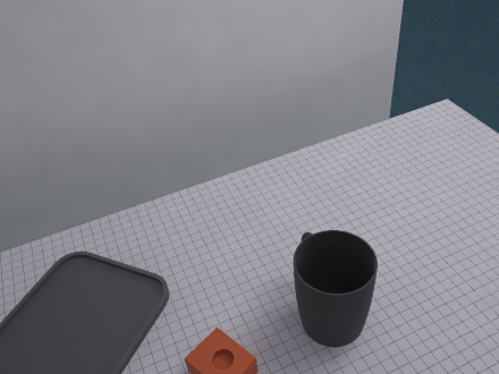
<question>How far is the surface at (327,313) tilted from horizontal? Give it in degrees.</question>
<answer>88°.</answer>
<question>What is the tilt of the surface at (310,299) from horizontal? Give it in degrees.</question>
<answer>89°.</answer>
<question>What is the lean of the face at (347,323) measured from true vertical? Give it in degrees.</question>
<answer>4°.</answer>
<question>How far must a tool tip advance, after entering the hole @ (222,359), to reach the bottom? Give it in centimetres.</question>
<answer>1.0 cm.</answer>
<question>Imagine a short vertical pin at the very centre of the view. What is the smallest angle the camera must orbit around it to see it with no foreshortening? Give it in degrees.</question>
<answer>42°.</answer>
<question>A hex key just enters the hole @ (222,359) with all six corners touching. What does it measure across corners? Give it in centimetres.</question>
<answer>2.5 cm.</answer>
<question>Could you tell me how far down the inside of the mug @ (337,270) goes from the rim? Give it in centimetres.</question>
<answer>10.5 cm.</answer>
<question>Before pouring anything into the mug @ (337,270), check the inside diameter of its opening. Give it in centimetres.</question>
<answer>8.8 cm.</answer>
